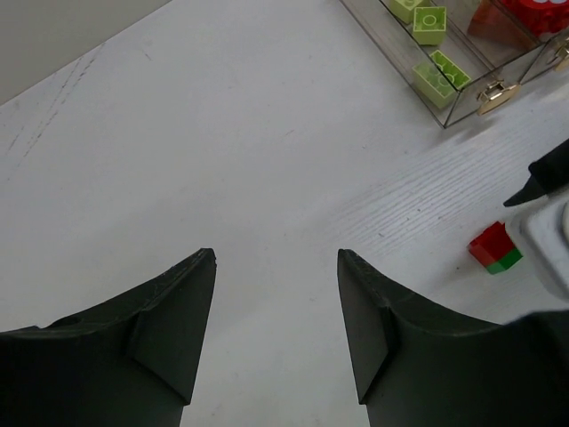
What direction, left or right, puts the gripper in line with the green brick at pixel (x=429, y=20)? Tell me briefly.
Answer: Right, judging by the image.
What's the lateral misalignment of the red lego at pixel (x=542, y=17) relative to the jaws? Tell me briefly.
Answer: 235 millimetres to the right, more or less.
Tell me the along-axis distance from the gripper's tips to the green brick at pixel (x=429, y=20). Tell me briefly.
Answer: About 309 millimetres along the axis.
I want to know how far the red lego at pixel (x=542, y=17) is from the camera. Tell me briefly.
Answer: The red lego at pixel (x=542, y=17) sits about 308 millimetres away.
